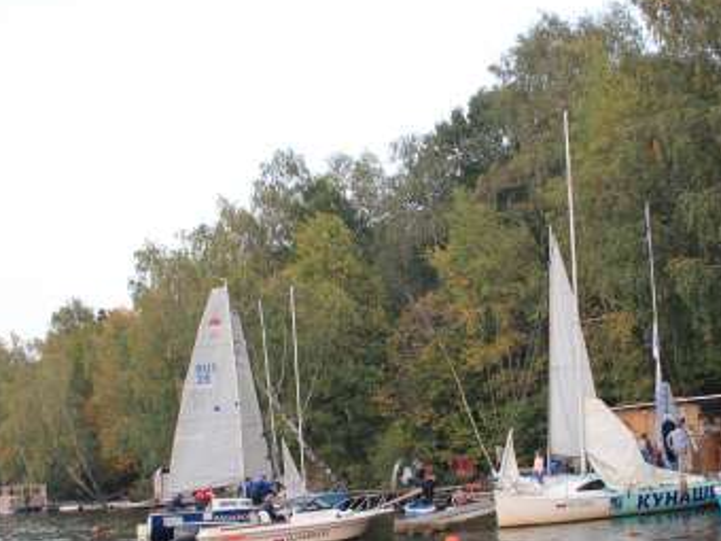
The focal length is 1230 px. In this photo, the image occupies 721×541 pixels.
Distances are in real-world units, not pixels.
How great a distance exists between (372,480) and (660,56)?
30.4 m

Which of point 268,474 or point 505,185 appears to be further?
point 505,185

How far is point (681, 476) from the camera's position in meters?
41.6

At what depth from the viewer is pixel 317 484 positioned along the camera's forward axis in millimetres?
72350

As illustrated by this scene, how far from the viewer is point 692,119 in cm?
4994

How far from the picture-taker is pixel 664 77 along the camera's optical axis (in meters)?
51.5

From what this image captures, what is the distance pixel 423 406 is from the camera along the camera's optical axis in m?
68.0

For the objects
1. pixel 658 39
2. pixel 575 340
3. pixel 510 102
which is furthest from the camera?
pixel 510 102

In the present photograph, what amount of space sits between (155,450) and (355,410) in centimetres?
1521

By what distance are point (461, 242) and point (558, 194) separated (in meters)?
9.53

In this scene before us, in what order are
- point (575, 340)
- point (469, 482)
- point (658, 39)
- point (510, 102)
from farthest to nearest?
1. point (510, 102)
2. point (469, 482)
3. point (658, 39)
4. point (575, 340)

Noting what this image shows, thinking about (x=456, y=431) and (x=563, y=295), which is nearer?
(x=563, y=295)

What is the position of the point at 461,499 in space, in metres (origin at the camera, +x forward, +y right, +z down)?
(46.81, 3.86, 8.78)

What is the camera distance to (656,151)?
52.6 metres

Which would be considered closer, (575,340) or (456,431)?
(575,340)

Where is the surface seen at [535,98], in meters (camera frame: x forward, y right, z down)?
(71.32, 10.08, -9.87)

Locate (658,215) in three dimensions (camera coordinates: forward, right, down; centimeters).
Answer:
(5389, 1302, -240)

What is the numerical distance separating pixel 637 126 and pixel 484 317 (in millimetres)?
16494

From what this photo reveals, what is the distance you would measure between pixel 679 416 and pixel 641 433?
21.8 ft

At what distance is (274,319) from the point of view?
72.8 metres

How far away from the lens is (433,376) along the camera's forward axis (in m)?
67.7

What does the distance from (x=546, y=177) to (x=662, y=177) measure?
15190mm

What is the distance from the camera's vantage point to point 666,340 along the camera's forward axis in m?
53.7
